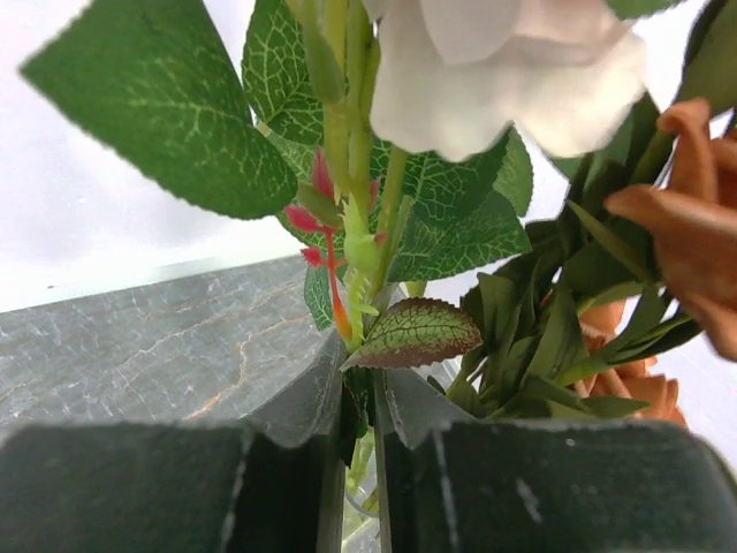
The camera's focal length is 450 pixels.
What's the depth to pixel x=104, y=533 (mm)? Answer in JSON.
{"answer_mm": 29}
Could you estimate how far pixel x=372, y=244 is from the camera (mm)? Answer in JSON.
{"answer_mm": 97}
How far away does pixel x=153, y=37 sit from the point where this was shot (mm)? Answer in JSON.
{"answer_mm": 65}
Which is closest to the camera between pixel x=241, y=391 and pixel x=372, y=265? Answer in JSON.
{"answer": "pixel x=372, y=265"}
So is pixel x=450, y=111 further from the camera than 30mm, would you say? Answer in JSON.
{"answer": true}
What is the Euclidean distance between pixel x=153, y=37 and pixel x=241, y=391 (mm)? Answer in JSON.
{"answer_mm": 412}
